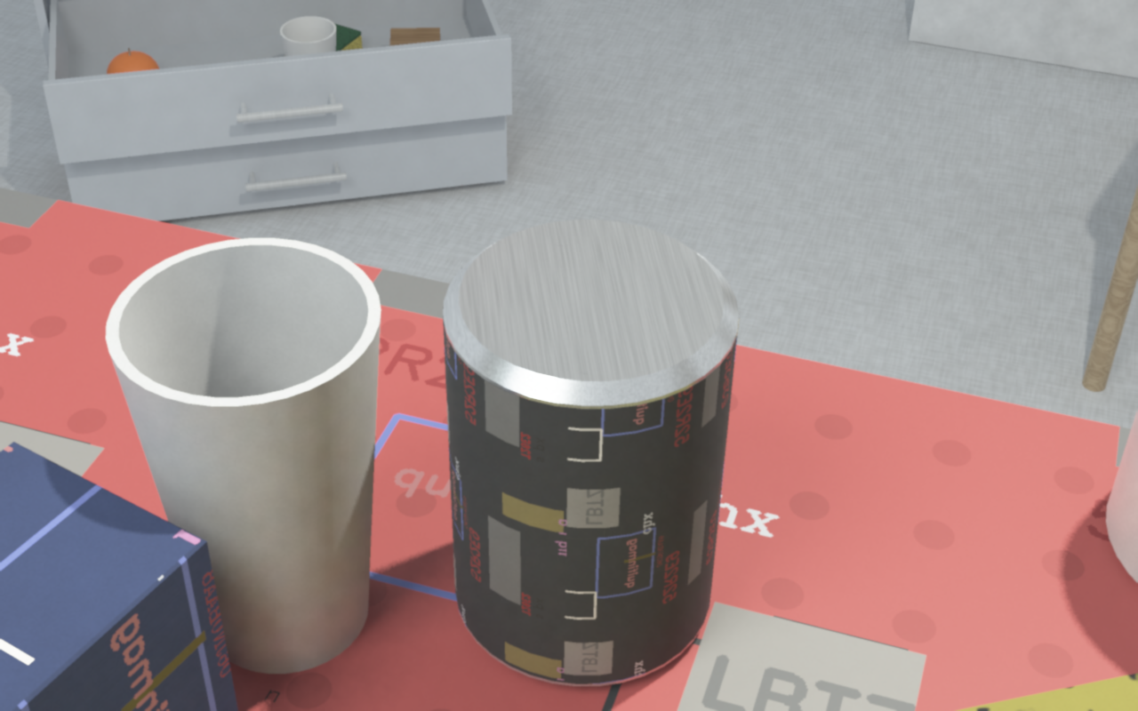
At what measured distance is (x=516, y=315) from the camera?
0.399 metres

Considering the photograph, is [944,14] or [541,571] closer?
[541,571]

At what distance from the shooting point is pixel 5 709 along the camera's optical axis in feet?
1.136

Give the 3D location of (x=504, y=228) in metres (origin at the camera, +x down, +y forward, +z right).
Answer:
(-0.170, 2.192, -0.087)

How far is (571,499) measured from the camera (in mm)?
399

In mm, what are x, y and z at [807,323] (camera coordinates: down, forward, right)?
(-41, 2043, 299)

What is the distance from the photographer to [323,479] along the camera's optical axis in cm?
40.4

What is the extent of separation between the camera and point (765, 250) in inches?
85.12

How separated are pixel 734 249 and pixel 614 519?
70.10 inches

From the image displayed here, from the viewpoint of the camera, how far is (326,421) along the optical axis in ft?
1.283

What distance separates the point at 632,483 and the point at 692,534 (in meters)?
0.035

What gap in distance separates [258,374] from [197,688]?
0.289 feet

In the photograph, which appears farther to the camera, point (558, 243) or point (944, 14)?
point (944, 14)

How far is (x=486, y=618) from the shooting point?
0.443m

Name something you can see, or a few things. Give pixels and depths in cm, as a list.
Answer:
- cup (267, 451): 38.7 cm

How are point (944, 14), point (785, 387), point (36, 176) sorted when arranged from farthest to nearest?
point (944, 14) → point (36, 176) → point (785, 387)

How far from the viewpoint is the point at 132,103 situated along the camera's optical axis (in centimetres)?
201.3

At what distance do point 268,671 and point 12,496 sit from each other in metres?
0.093
